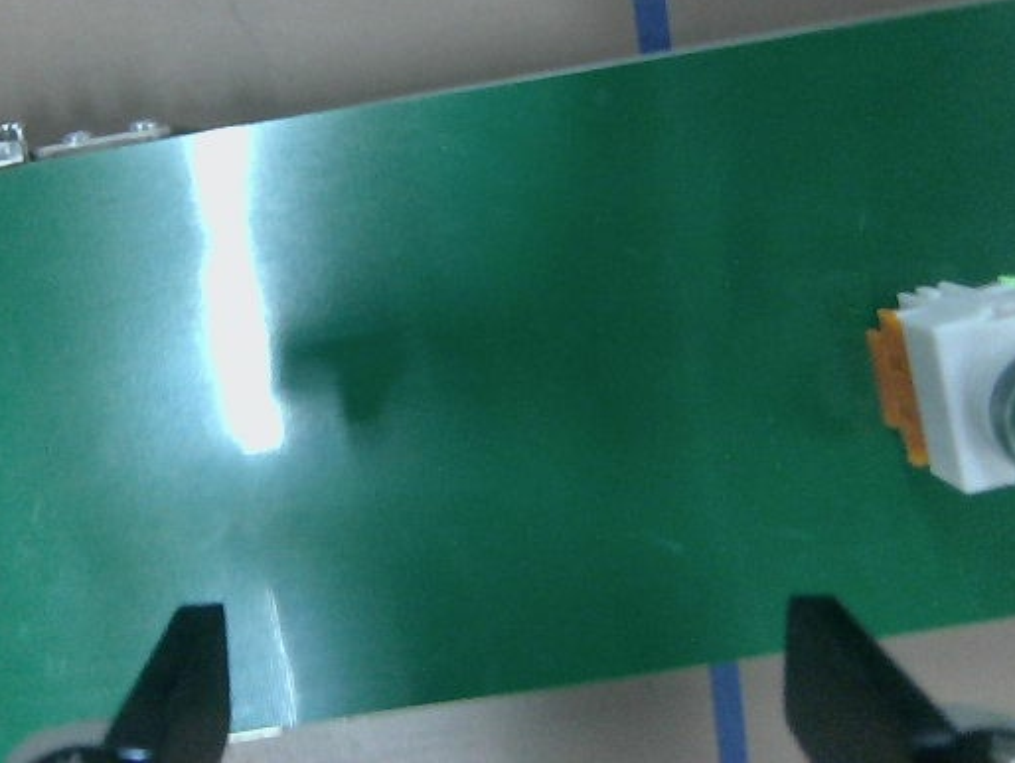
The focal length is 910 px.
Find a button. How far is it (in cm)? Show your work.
Pixel: (976, 396)
Edge pixels: (960, 285), (960, 491)
Span in the image = 491 - 285 = 206 px
Real span ~ 4.8 cm
Distance from the camera = focal length * real span / span in the image = 910 * 4.8 / 206 = 21.2 cm
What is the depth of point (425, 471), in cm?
23.2
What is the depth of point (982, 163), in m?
0.220
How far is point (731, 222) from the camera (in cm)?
22.3
